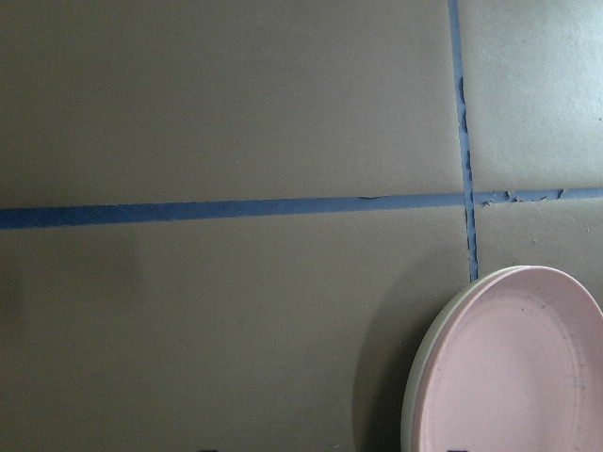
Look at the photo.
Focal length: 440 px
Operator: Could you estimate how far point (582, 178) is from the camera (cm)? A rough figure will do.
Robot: 41
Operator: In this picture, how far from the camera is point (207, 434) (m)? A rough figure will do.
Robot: 0.24
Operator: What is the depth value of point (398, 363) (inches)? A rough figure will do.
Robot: 12
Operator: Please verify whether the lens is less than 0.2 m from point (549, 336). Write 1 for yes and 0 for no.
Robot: 0
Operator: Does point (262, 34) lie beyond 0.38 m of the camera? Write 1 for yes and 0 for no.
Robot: 0
